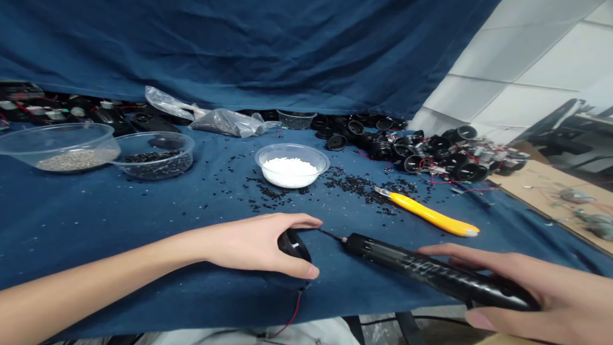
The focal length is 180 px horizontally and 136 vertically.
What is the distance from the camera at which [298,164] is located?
367mm

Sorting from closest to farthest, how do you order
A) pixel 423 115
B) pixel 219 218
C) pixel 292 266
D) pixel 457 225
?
pixel 292 266 < pixel 219 218 < pixel 457 225 < pixel 423 115

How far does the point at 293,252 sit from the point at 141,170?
317 millimetres

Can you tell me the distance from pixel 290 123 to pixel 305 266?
1.878ft

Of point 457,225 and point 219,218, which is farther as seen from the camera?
point 457,225

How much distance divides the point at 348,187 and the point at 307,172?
10.0 centimetres

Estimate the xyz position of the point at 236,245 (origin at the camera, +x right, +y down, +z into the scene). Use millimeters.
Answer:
(-62, 87, 148)

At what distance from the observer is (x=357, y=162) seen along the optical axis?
0.467m

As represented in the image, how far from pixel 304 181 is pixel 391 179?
225 millimetres

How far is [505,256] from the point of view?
0.163 meters

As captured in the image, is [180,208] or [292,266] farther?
[180,208]

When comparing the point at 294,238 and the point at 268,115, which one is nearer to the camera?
the point at 294,238

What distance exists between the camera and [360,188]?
37.3 centimetres

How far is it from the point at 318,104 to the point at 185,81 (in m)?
0.412

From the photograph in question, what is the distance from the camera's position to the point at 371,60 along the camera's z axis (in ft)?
1.711

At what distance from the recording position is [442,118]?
0.626 metres

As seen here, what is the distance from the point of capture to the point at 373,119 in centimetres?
71.3

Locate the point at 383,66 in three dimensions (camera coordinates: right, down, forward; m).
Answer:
(0.223, -0.411, 0.539)

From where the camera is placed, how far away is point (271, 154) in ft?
1.315

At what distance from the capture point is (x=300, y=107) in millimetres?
596

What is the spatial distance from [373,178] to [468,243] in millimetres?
208

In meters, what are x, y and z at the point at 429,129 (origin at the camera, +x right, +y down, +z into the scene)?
(0.445, -0.207, 0.682)

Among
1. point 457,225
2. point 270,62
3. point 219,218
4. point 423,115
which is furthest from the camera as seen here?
point 423,115
